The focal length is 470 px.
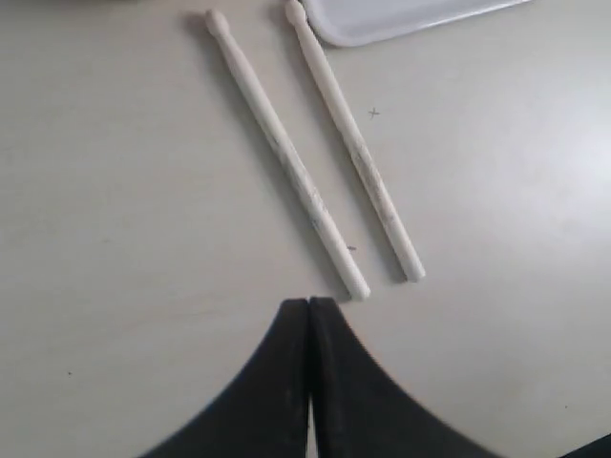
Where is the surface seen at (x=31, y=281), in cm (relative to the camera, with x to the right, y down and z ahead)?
(-15.9, 4.3, 27.7)

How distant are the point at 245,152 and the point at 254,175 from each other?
0.055 ft

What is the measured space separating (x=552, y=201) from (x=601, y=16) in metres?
0.197

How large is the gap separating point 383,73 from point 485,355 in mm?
242

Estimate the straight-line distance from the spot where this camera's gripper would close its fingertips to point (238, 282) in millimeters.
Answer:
205

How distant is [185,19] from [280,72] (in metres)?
0.072

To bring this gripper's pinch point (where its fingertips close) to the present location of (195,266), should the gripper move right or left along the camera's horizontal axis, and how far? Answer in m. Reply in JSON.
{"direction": "left", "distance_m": 0.073}

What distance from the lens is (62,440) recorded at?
0.912 ft

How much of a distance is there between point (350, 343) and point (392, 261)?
0.907ft

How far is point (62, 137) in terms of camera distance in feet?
0.940

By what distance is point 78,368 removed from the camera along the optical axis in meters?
0.283

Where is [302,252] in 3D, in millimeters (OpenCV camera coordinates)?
(-1, 32, 337)

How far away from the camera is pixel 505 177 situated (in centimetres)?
40.6

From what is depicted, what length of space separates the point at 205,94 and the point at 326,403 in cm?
27.5

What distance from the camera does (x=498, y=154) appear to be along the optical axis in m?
0.405

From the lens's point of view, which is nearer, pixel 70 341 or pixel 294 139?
pixel 70 341

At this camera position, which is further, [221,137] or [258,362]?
[221,137]

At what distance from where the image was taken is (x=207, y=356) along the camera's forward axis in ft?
1.015

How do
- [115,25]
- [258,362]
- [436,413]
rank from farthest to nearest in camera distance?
1. [436,413]
2. [115,25]
3. [258,362]

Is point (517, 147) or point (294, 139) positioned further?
point (517, 147)

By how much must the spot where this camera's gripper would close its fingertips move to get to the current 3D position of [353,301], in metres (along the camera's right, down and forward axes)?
(0.035, 0.038, 0.229)

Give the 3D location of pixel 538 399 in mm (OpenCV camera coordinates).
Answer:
(200, 163, 404)

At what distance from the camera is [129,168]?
0.299m

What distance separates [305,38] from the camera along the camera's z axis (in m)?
0.339

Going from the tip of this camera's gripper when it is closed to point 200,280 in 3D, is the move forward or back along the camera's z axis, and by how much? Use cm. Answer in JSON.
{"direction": "forward", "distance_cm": 19.0}

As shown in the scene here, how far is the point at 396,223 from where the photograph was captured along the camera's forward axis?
14.33 inches

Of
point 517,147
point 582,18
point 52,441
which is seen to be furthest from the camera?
point 582,18
